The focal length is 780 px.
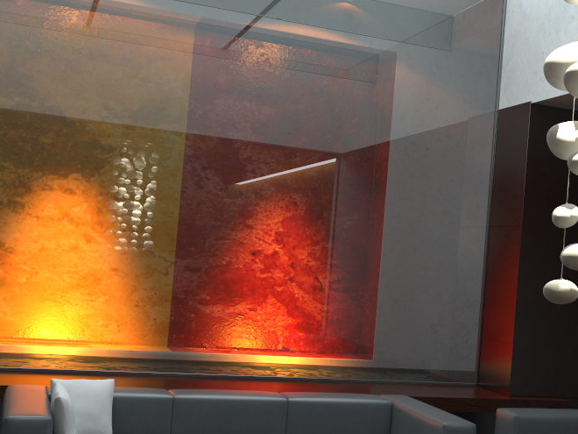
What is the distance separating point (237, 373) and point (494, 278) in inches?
92.3

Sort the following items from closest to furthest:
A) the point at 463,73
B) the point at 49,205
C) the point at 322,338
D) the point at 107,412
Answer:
the point at 107,412 → the point at 49,205 → the point at 322,338 → the point at 463,73

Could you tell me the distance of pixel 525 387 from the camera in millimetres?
6335

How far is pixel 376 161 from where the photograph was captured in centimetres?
647

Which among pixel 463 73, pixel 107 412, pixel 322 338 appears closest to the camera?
pixel 107 412

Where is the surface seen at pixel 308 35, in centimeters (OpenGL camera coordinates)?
(16, 146, -630)

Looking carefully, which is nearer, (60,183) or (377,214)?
(60,183)

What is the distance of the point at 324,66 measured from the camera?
20.8 feet

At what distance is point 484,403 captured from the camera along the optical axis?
20.0ft

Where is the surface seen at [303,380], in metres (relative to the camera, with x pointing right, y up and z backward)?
(0.12, -1.31, -6.19)

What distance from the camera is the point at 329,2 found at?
637 centimetres

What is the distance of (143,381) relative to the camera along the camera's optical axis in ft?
18.1

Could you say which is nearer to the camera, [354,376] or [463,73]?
[354,376]

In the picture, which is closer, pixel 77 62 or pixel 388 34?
pixel 77 62

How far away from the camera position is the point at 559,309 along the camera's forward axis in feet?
21.2

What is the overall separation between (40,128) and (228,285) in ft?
5.96

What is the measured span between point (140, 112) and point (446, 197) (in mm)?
2674

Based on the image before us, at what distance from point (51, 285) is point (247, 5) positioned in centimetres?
262

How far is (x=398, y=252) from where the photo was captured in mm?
6523

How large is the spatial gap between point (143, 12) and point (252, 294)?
230 centimetres

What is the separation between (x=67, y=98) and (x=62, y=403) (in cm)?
249

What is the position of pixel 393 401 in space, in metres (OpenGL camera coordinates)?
(0.71, -1.25, -5.28)

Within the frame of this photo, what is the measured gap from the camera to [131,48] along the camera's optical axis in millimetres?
5832
